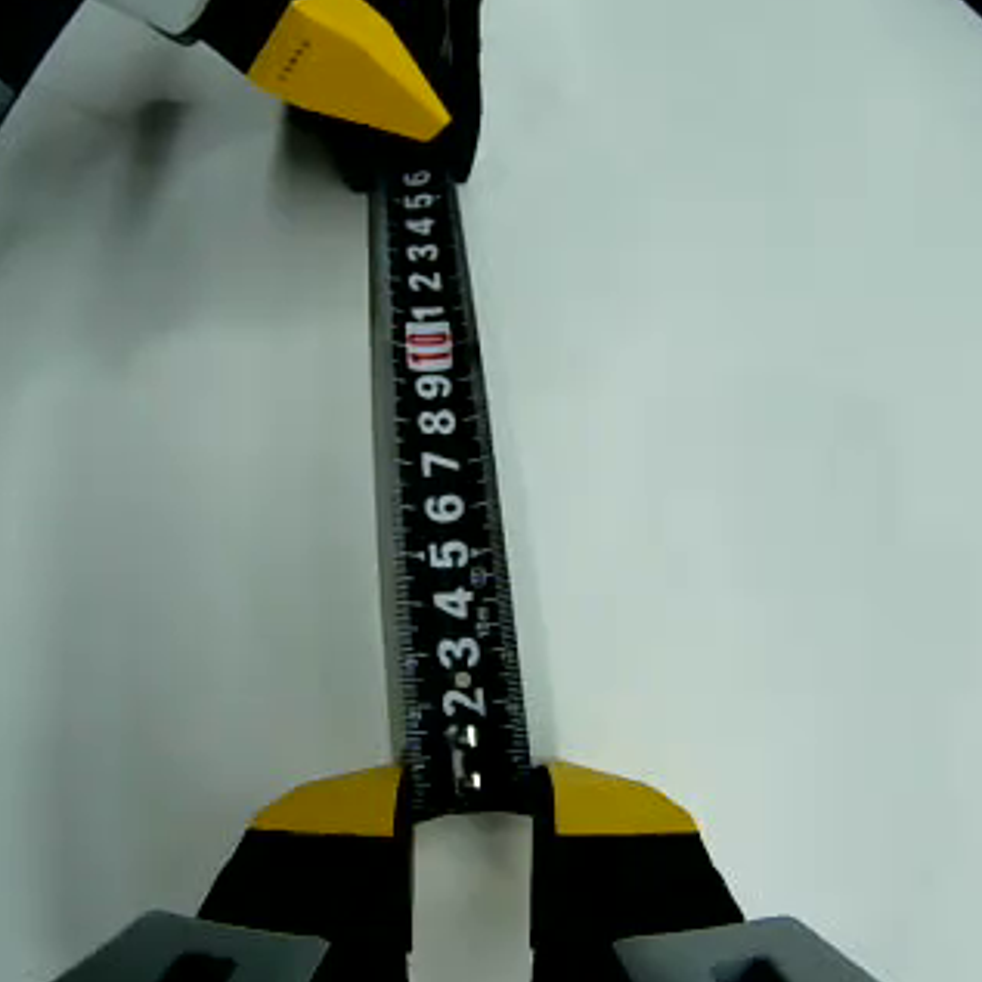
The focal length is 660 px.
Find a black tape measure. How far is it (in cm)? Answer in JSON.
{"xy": [450, 614], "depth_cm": 11.8}
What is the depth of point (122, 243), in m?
0.183
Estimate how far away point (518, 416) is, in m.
0.154
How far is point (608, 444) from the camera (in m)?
0.151
